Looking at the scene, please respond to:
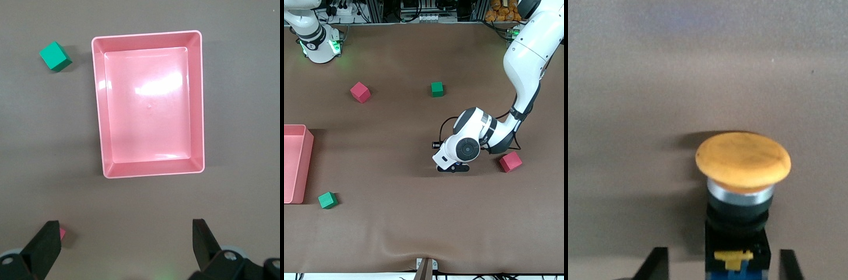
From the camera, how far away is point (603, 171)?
149 mm

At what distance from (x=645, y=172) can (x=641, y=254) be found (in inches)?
2.18

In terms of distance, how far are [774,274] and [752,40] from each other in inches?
5.56

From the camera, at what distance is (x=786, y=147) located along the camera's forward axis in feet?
0.471

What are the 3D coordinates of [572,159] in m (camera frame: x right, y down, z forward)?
(-0.061, 0.009, 0.146)

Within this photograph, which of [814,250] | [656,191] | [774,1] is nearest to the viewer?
[774,1]

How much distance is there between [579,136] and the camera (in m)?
0.141

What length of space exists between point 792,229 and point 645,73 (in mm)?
113

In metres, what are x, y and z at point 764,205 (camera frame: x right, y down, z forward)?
(0.023, 0.027, 0.121)

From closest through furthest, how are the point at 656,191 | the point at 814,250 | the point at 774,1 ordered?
the point at 774,1 → the point at 656,191 → the point at 814,250

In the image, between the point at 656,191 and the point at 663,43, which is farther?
the point at 656,191

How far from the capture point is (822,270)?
0.604 feet

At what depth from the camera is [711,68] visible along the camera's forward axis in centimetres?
12.7

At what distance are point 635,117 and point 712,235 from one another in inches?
2.39

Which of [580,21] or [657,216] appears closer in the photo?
[580,21]

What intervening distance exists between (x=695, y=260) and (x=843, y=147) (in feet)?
0.344

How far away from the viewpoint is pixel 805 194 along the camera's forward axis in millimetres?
156

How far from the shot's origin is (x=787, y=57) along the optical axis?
0.410 ft

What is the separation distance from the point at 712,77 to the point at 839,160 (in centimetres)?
7.6

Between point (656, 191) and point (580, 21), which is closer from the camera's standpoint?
point (580, 21)

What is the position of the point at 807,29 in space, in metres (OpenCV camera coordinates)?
(0.040, -0.044, 0.120)

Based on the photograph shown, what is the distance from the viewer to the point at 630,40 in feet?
0.403

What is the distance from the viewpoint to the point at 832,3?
116 mm
